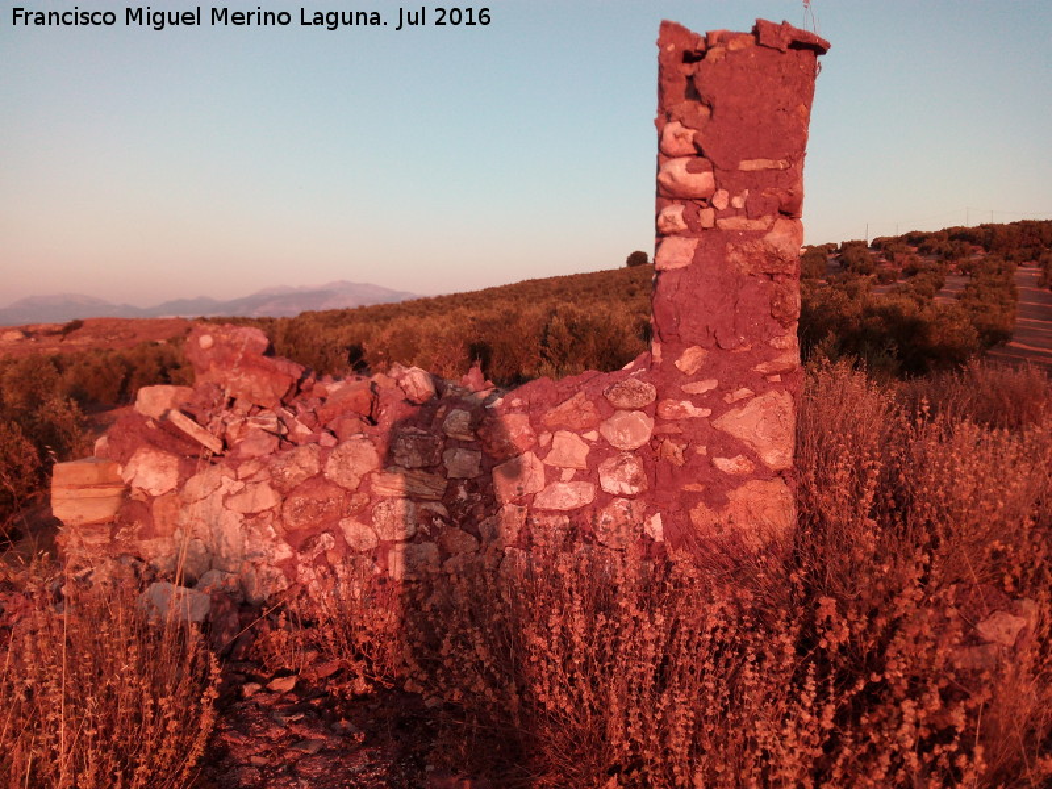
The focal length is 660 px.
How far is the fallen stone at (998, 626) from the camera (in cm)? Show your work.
Edge pixels: (976, 625), (1026, 625)
Actual span ≈ 19.4 cm
Span in pixels = 1026 − 976 = 50 px
Depth = focal length × actual span / span in pixels = 660 × 19.4 / 50 = 256.1 cm
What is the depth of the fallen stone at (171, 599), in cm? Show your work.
Edge pixels: (141, 595), (209, 613)
Actual span ≈ 36.2 cm
Span in pixels = √((209 − 141)² + (613 − 595)²) = 70 px
Depth = focal length × actual span / span in pixels = 660 × 36.2 / 70 = 341.3 cm
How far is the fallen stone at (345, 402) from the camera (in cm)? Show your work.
Edge pixels: (317, 408), (374, 398)
Actual span ≈ 36.7 cm
Span in pixels = √((374 − 317)² + (408 − 398)²) = 58 px
Depth = focal length × actual span / span in pixels = 660 × 36.7 / 58 = 417.6 cm
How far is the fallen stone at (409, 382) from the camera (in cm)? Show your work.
Edge pixels: (390, 377), (432, 377)
Actual span ≈ 28.3 cm
Span in pixels = 432 − 390 = 42 px
Depth = focal length × actual span / span in pixels = 660 × 28.3 / 42 = 444.7 cm
